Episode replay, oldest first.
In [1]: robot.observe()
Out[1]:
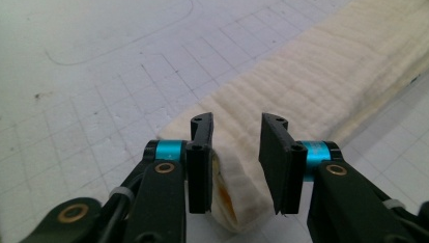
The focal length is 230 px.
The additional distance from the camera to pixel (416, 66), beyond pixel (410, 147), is 0.022m.
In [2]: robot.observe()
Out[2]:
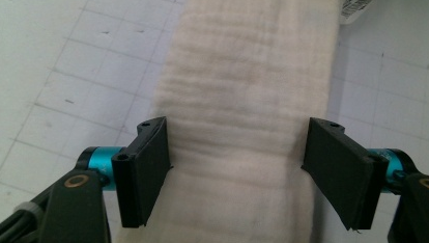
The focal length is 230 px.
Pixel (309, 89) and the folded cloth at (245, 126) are 0.032m apart.
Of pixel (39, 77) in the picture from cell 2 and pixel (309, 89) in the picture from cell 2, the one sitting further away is pixel (39, 77) in the picture from cell 2.
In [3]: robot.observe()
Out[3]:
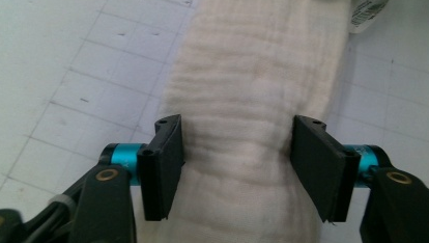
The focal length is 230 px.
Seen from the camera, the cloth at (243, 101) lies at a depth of 0.091m.
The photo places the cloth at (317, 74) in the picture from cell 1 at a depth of 0.145m.
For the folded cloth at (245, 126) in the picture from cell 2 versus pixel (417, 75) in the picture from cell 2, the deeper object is pixel (417, 75) in the picture from cell 2.
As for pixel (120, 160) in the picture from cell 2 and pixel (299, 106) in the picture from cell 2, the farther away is pixel (299, 106) in the picture from cell 2.
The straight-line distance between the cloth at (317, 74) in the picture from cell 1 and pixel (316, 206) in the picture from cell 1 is 0.101m.
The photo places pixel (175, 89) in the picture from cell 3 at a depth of 0.098m.
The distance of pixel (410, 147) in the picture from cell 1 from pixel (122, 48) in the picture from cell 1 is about 0.226m.
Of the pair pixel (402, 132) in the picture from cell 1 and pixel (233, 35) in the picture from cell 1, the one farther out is pixel (233, 35) in the picture from cell 1.
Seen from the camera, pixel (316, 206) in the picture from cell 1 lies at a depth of 0.068m.
